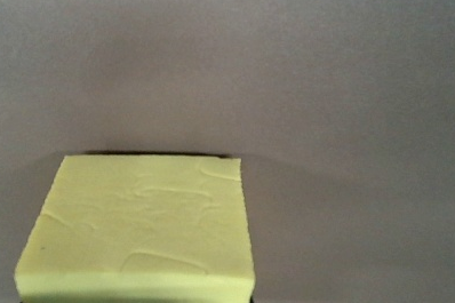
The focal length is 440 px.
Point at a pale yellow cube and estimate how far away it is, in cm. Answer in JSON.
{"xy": [136, 271], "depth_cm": 11.5}
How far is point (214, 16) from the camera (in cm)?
14.4
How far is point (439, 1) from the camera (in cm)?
13.8
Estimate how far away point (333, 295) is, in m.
0.19
